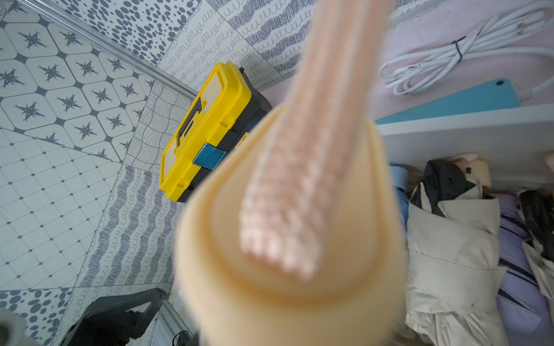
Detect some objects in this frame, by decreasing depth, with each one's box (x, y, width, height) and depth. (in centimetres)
- black plastic object: [177, 69, 95, 133]; 43.8 cm
- yellow black toolbox: [160, 61, 112, 141]; 42.9 cm
- white coiled cable: [381, 0, 173, 101]; 24.5 cm
- blue power strip: [375, 79, 146, 46]; 22.4 cm
- black plastic object: [59, 288, 108, 58]; 21.6 cm
- beige folded garment: [405, 174, 103, 172]; 15.9 cm

